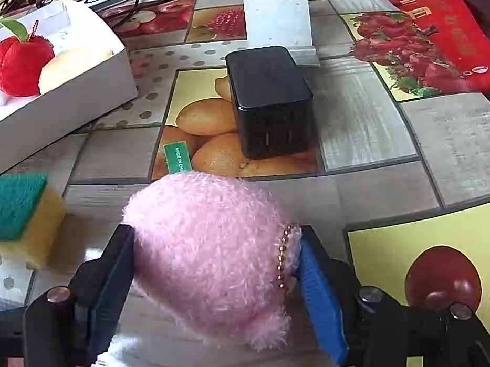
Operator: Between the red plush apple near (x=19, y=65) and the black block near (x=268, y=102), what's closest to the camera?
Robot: the black block
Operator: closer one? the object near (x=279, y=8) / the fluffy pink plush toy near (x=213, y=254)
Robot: the fluffy pink plush toy
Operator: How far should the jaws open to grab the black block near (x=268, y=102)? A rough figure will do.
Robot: 4 centimetres
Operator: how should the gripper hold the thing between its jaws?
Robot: gently, it's soft and squashes easily
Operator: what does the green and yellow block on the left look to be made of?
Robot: sponge foam with a green scouring layer
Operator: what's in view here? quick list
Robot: A fluffy pink plush in the gripper, a black box, a green and yellow sponge, a white box with a red item in it, a white object at the back and a red packet, all on a fruit-print surface.
